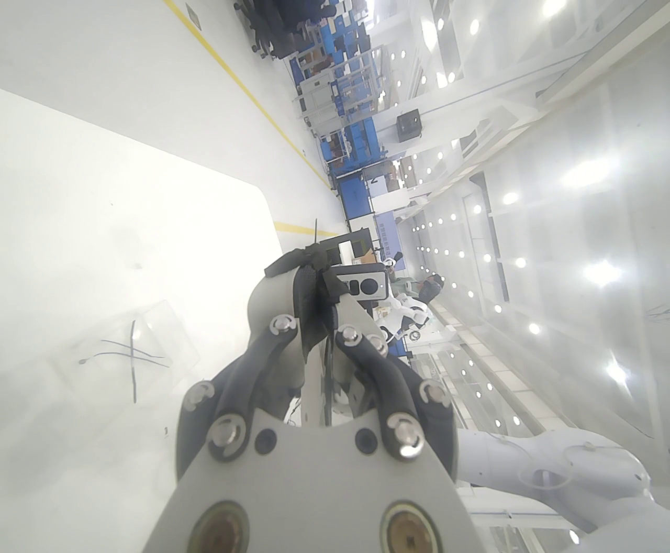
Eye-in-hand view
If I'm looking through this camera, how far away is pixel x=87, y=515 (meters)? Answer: The depth is 0.204 meters.
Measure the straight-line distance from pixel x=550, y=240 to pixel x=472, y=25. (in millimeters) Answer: Just about 4204 millimeters.
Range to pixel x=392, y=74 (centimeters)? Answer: Roughly 514.3 centimeters.
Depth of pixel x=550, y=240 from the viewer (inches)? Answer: Depth: 167.4 inches.
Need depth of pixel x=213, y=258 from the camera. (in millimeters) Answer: 445 millimeters.
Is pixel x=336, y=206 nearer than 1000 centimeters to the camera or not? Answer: yes
